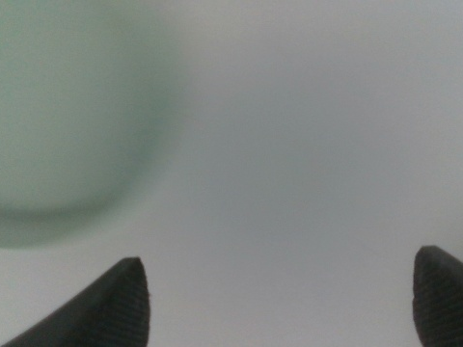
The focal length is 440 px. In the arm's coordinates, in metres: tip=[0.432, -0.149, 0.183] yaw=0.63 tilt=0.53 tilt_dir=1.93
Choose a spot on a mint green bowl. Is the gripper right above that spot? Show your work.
Mint green bowl: pixel (48, 124)
Going straight down, the gripper lands at: (243, 261)
Offset right in the image ≈ -0.115 m
Offset up in the image ≈ 0.085 m
Image right, in the arm's axes = (cos(yaw), sin(yaw)) = (cos(0.63), sin(0.63)) = (0.808, 0.589)
Image up, in the arm's axes = (-sin(yaw), cos(yaw)) = (-0.589, 0.808)
Move = offset right × image right + offset up × image up = -0.115 × (0.808, 0.589) + 0.085 × (-0.589, 0.808) = (-0.143, 0.001) m
New position = tip + move = (0.432, -0.149) + (-0.143, 0.001) = (0.289, -0.148) m
Length of the move = √((-0.143)² + 0.001²) = 0.143 m
Lined up (within 0.02 m)? 0.143 ≥ 0.02, so no
